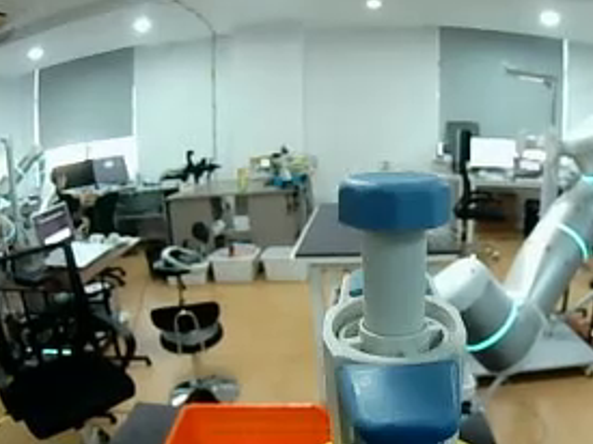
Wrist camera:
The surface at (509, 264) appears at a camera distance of three hundred ninety-two centimetres.
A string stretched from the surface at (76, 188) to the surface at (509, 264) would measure five hundred fifteen centimetres.
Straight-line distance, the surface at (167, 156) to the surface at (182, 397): three hundred seventy-nine centimetres.
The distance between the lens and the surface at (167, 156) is five hundred forty-four centimetres.
